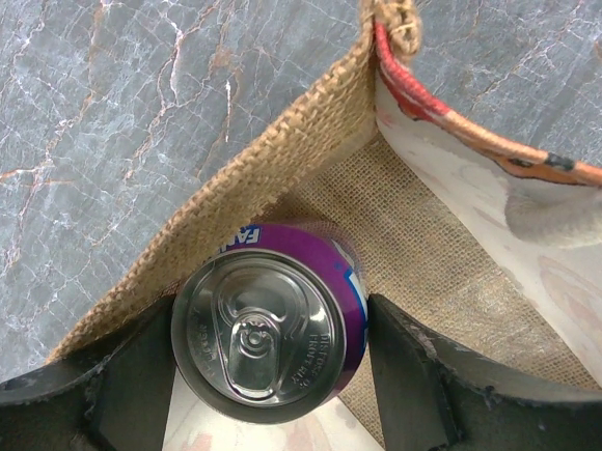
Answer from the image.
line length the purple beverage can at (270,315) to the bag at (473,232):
5.0 in
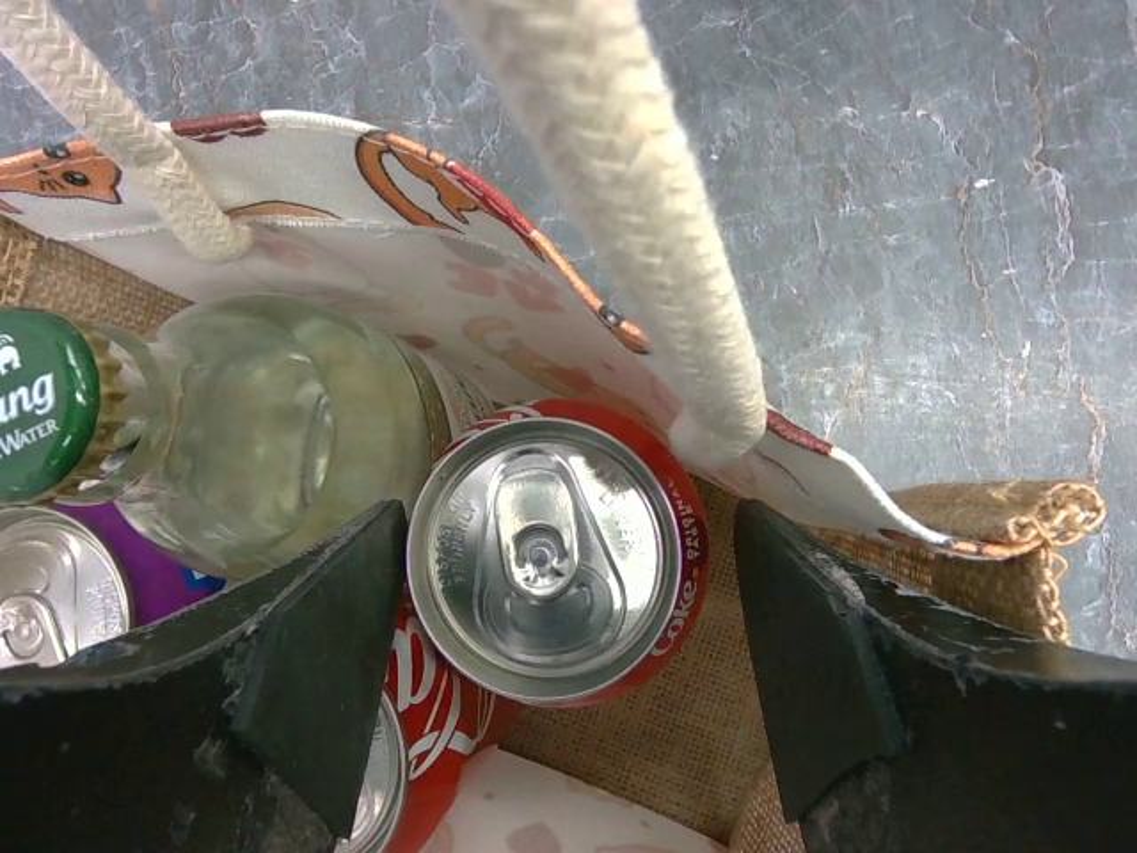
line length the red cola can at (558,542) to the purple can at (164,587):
3.6 in
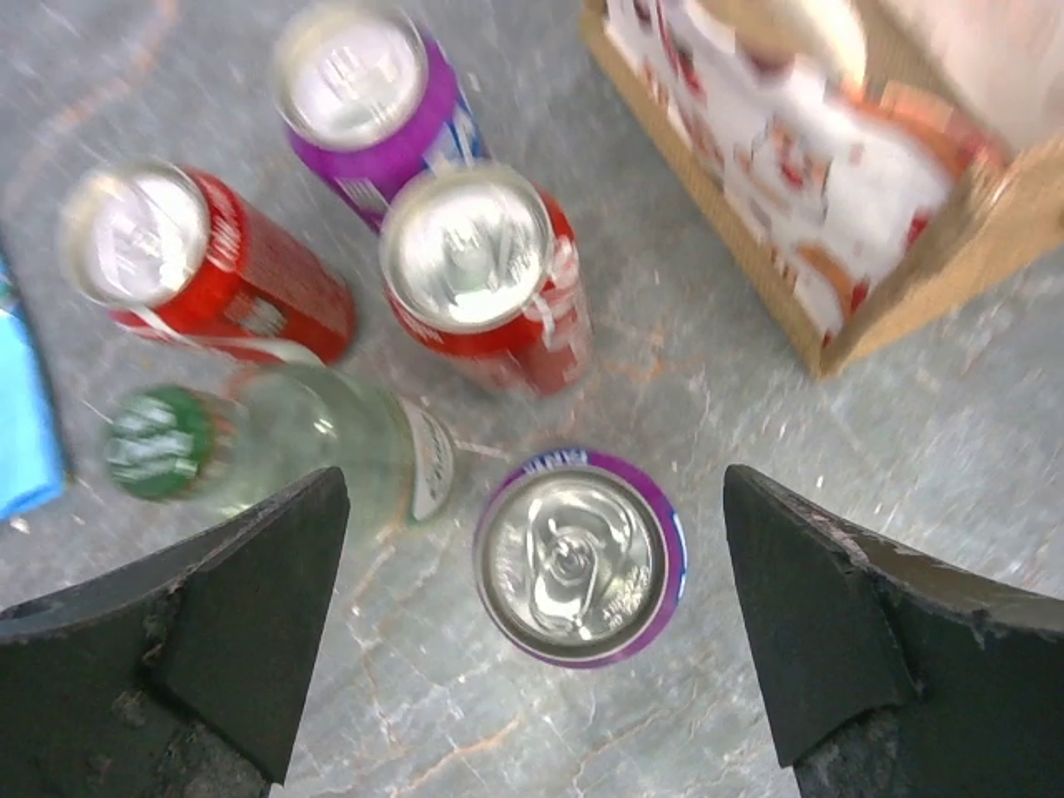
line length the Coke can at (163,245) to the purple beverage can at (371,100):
3.4 in
